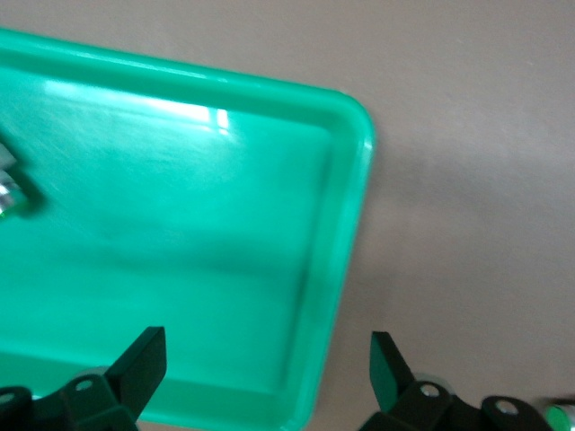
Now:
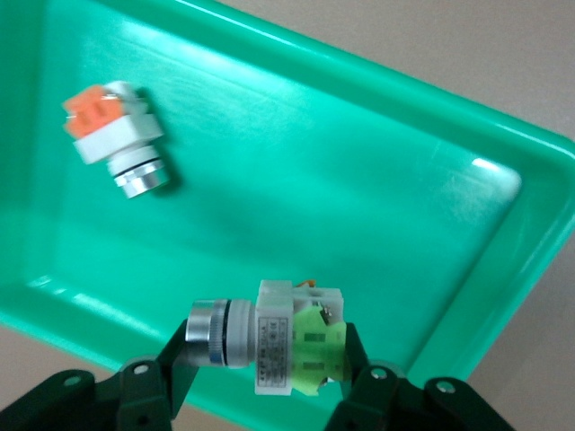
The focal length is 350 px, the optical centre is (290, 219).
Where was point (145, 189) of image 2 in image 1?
[3, 210]
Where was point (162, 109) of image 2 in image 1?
[10, 137]
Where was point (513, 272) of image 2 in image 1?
[339, 212]
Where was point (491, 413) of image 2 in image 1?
on the gripper
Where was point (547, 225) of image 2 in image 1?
[349, 165]
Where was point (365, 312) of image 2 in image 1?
[240, 283]
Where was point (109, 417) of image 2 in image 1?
on the gripper
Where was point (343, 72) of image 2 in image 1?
[143, 72]
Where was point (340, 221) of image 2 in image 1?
[194, 204]
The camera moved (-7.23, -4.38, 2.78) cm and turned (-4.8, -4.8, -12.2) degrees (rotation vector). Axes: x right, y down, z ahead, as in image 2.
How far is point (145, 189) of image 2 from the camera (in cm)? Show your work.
Match in image 1: (3, 210)
Lens distortion: small
Corrected for the turn = (3, 210) rotated by (4.8, 4.8, 12.2) degrees = (56, 128)
Parallax in x = 56 - 145 = -89 px
Pixels from centre = 56 - 290 = -234 px
Depth = (focal length * move right - pixels from centre * move ahead) / parallax = (350 * (-7.23) - (-234) * 2.78) / (-89) = (-2530.5 - (-650.52)) / (-89) = -1879.98 / (-89) = 21.1 cm
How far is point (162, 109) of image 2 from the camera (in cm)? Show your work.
Match in image 1: (10, 137)
Lens distortion: small
Corrected for the turn = (10, 137) rotated by (4.8, 4.8, 12.2) degrees = (73, 58)
Parallax in x = 73 - 162 = -89 px
Pixels from centre = 73 - 290 = -217 px
Depth = (focal length * move right - pixels from centre * move ahead) / parallax = (350 * (-7.23) - (-217) * 2.78) / (-89) = (-2530.5 - (-603.26)) / (-89) = -1927.24 / (-89) = 21.7 cm
